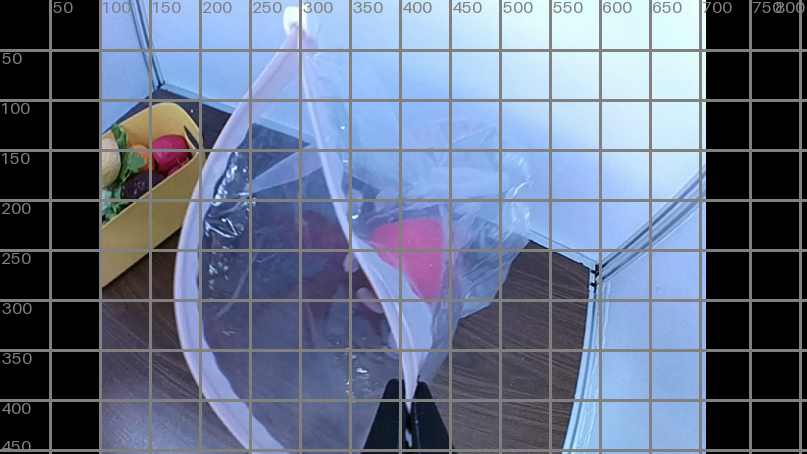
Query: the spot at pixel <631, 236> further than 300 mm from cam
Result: Yes
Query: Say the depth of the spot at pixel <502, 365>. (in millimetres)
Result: 408 mm
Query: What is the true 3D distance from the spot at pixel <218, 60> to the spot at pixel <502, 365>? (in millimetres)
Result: 765 mm
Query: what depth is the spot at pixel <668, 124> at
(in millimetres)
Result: 323 mm
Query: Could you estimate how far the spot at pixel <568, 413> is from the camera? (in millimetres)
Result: 376 mm
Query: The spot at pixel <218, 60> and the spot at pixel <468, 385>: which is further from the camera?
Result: The spot at pixel <218, 60>
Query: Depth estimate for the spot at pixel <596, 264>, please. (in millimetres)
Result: 552 mm
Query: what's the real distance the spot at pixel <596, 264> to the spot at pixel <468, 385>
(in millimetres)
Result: 360 mm
